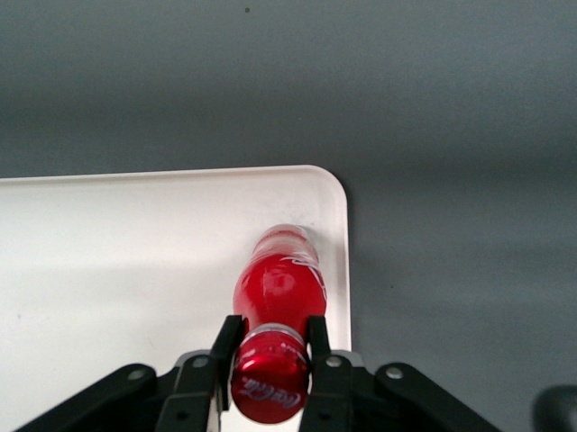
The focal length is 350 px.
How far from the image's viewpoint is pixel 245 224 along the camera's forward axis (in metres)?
0.305

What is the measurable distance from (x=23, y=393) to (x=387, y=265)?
349 millimetres

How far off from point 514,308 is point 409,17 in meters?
0.269

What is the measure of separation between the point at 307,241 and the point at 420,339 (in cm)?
13.6

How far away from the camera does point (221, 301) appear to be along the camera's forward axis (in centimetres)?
30.7

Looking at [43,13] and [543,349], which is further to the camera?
[43,13]

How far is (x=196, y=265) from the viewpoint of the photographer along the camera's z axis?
0.308 meters

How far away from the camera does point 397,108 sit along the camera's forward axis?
301 mm

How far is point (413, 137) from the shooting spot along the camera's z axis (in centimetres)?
30.1

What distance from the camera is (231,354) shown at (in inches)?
4.95

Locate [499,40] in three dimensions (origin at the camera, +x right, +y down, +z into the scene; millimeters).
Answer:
(179, -152, 298)

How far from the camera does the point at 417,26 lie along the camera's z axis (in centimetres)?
30.1

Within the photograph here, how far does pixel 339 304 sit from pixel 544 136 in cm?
22.8

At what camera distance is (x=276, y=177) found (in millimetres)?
304

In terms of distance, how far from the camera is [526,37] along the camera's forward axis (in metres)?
0.297

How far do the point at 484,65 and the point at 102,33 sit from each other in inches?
13.47

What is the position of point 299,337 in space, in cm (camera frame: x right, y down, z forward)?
(0.3, 4.5, 12.8)

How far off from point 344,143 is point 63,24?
0.917ft

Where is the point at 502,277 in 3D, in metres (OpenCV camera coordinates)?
(0.181, 0.053, 0.297)

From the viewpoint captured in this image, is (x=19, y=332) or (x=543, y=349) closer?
(x=543, y=349)
